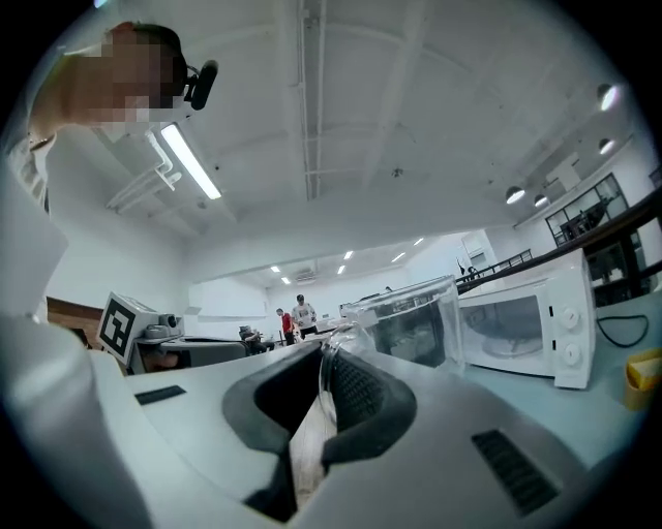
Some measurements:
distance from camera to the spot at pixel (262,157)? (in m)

2.165 m.

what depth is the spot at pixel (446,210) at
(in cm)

340.9 cm.

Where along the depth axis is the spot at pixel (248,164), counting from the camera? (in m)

2.206 m.

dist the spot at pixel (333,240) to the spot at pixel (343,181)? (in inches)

52.5 in.

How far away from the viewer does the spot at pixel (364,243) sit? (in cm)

310.0 cm.

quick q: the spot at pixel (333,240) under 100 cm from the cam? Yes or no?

No.

